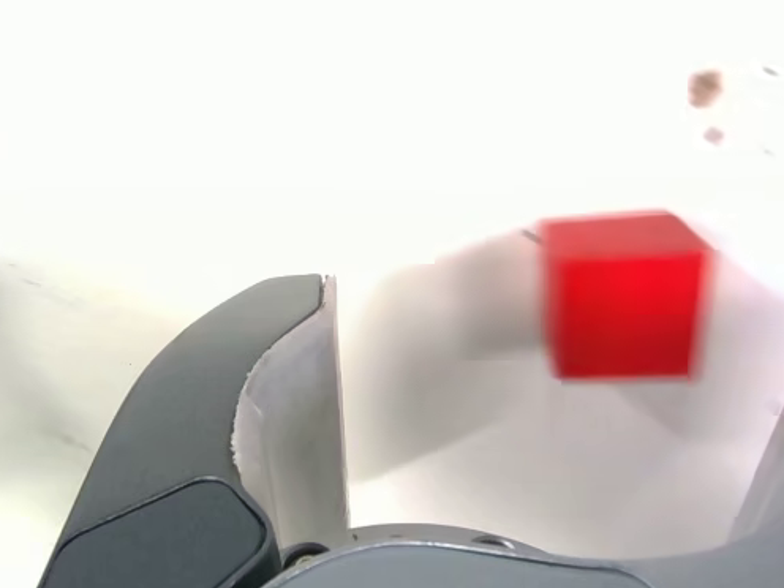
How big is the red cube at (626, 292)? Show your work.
True size ≈ 5.2 cm
Edge pixels: (625, 216), (629, 377)
Size in pixels = sqrt((629 - 625)^2 + (377 - 216)^2) = 161 px
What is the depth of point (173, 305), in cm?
25.0
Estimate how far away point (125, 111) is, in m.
0.22
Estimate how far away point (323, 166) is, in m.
0.21
